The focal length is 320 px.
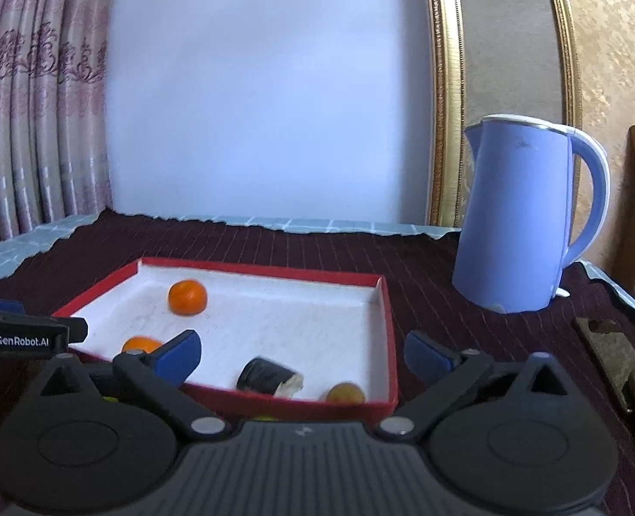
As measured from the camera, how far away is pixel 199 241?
56.1 cm

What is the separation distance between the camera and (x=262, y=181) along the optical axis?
3.163 ft

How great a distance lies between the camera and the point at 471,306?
0.353 metres

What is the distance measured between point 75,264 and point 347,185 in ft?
2.353

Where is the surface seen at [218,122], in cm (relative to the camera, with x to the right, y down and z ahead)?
(-31.3, -43.4, 92.9)

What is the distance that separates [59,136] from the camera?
85.6 cm

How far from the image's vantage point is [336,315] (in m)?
0.337

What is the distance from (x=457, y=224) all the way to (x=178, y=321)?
679mm

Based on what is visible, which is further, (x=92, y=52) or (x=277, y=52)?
(x=92, y=52)

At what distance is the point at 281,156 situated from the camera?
92.4 cm

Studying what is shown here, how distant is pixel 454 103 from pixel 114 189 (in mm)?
1259

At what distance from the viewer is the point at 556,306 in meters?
0.320

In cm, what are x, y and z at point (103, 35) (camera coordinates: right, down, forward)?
(-89.0, -94.4, 88.1)

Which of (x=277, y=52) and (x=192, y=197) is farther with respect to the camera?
(x=192, y=197)

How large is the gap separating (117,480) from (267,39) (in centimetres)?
103.8

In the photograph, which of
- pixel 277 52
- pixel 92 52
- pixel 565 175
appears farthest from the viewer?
pixel 92 52

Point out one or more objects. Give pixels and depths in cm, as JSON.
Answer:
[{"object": "blue kettle", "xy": [517, 217], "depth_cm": 31.1}, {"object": "dark cylinder", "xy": [266, 375], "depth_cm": 20.3}, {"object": "small yellow-brown fruit", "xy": [346, 394], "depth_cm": 20.1}, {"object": "red-rimmed white tray", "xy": [261, 270], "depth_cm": 36.8}]

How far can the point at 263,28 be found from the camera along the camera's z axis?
78.8 centimetres
